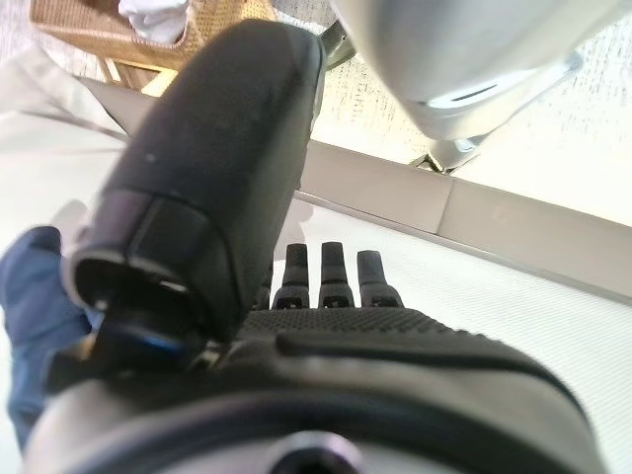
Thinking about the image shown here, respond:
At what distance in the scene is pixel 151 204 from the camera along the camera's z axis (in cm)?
5.1

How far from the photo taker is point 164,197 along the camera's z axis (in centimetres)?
5.2

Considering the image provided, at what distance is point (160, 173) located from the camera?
53 millimetres

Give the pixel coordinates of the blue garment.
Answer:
(30, 305)

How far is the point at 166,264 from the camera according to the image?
0.05 m

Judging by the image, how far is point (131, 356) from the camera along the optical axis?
5.1 cm

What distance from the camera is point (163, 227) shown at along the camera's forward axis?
0.05 m

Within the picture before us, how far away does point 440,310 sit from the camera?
0.25 meters

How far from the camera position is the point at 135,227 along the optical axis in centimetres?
5.0
